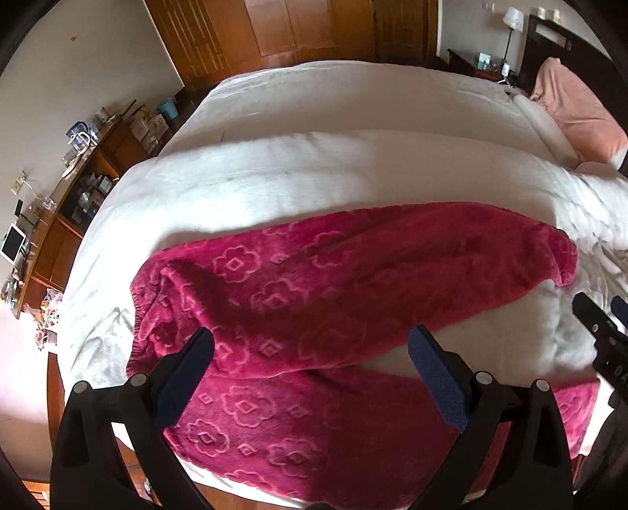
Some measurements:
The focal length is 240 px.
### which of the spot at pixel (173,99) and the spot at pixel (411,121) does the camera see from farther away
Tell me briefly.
the spot at pixel (173,99)

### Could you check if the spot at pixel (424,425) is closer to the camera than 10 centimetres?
no

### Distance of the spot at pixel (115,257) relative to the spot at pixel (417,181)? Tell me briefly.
I'd say 71.9 centimetres.

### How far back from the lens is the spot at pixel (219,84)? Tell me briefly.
I'd estimate 113.2 centimetres.

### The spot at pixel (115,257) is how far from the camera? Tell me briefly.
Roughly 47.4 centimetres from the viewpoint.

